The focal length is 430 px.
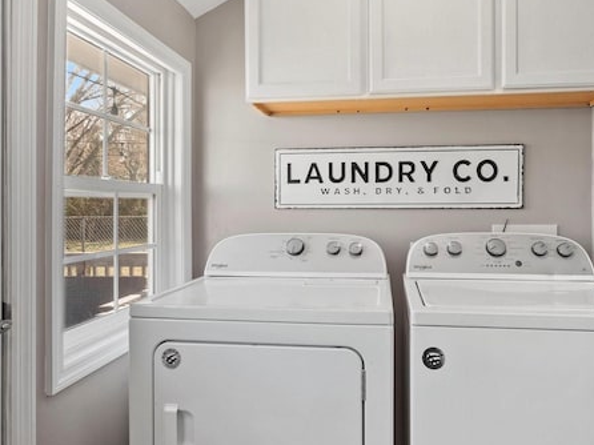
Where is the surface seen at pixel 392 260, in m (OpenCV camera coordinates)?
(0.47, 0.19, 2.10)

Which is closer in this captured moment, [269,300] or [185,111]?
[269,300]

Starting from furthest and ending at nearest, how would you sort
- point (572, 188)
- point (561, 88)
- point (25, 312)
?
point (572, 188)
point (561, 88)
point (25, 312)

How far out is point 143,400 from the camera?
1.33 metres

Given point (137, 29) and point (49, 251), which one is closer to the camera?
point (49, 251)

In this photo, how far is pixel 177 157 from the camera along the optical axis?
2.21 m

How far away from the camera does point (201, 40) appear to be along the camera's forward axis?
2312 mm

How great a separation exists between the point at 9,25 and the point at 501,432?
169 cm

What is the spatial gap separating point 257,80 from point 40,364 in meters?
1.25

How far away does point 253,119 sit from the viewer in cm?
226

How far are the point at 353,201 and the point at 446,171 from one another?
1.55 ft

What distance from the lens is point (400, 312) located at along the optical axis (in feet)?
7.05

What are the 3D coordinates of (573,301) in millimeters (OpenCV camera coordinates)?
(845, 242, 1262)

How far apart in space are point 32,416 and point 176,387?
41cm

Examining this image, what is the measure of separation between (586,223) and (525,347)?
117 cm

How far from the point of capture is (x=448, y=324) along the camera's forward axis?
1.13m

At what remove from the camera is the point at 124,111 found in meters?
1.95

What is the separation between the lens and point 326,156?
85.0 inches

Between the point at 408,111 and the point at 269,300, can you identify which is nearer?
the point at 269,300

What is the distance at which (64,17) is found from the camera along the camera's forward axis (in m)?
1.40

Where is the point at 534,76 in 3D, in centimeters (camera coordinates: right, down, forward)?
(91, -56, 158)

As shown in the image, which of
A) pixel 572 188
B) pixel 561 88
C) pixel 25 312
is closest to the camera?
pixel 25 312

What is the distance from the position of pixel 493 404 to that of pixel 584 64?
1287 millimetres
